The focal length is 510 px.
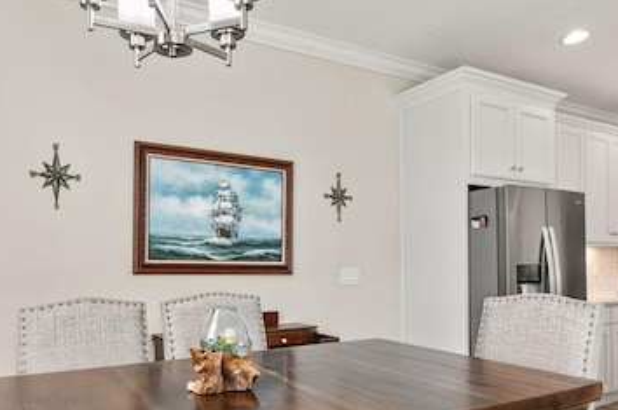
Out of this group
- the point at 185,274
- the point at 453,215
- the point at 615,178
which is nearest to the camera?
the point at 185,274

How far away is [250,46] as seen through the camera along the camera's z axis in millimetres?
3613

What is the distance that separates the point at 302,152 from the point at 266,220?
0.60 m

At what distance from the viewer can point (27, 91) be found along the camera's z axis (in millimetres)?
2779

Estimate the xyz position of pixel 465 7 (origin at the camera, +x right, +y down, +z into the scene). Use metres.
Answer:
(0.98, -1.23, 3.46)

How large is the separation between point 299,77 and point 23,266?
7.39ft

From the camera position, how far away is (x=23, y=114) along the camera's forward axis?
275 cm

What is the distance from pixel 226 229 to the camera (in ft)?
11.0

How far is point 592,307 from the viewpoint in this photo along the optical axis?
1903 mm

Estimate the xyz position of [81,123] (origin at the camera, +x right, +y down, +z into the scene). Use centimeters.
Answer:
(-132, -47, 292)

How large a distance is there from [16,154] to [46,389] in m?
1.76

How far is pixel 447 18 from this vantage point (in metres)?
3.60

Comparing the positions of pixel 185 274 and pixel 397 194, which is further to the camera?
pixel 397 194

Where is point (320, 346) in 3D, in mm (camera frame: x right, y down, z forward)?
(46, 623, 2182)

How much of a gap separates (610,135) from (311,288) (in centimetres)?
351

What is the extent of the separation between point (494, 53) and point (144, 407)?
3.86 m

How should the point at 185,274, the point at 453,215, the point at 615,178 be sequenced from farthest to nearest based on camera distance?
1. the point at 615,178
2. the point at 453,215
3. the point at 185,274

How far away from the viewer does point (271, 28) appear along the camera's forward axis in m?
3.62

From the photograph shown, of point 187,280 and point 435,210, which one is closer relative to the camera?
point 187,280

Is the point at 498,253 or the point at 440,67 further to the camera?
the point at 440,67

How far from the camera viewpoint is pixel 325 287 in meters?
3.74

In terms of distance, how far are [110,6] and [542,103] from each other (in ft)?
10.8

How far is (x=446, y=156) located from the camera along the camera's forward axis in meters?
3.91
